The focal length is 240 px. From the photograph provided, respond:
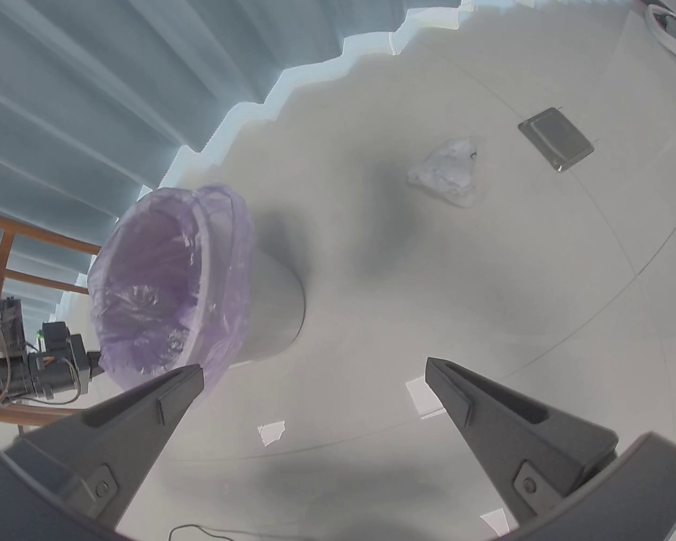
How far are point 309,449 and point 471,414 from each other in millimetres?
381

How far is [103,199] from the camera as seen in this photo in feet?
1.70

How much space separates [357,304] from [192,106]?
0.61 meters

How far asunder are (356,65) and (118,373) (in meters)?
0.75

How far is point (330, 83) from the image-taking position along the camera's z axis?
1.636ft

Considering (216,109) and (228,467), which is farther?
(216,109)

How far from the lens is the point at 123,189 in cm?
56.1

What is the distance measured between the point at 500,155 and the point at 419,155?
0.14 meters

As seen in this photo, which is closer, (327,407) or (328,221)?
(327,407)

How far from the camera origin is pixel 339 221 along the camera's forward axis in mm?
417

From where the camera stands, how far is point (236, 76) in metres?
0.43

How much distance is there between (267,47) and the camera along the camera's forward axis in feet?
1.47

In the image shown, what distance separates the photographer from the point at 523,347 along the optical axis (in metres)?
0.29

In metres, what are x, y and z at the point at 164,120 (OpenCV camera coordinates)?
(-0.411, -0.355, 0.425)

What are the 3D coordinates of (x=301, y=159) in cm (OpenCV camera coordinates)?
(-7.4, -23.3, 47.2)

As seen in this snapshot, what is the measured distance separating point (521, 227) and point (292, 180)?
423mm

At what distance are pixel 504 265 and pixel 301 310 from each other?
0.32 meters

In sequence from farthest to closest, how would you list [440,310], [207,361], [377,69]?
[377,69]
[440,310]
[207,361]

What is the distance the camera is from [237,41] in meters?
0.37

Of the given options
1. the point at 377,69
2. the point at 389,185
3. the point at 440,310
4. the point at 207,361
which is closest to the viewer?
the point at 207,361

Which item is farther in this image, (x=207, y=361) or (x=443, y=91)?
(x=443, y=91)

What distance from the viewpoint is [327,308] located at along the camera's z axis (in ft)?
1.29

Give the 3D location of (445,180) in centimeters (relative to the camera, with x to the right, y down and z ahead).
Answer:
(15.1, -12.2, 30.9)
